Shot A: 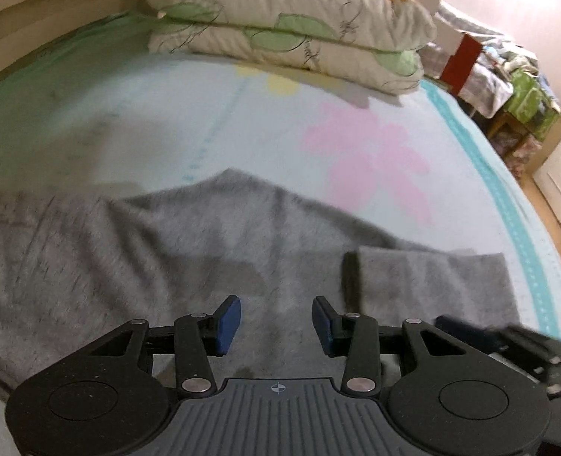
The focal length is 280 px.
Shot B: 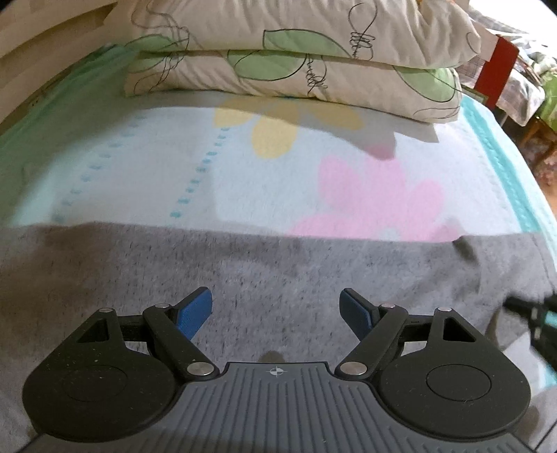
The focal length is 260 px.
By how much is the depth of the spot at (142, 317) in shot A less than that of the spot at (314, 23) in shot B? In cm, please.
10.3 centimeters
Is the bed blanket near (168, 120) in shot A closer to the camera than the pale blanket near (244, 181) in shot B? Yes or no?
No
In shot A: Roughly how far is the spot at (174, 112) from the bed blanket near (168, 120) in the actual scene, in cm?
2.2 centimeters
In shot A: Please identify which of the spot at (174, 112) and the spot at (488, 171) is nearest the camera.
The spot at (174, 112)
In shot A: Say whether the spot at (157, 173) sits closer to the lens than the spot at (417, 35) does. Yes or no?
Yes
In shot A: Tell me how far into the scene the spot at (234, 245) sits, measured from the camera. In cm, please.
22.4 centimeters
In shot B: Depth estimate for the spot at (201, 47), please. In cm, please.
33.3 centimeters
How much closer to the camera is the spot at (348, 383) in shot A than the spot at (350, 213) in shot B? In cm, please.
21.9 centimeters
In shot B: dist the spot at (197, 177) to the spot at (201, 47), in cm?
24.2 centimeters
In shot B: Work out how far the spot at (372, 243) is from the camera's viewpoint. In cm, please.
25.5 centimeters
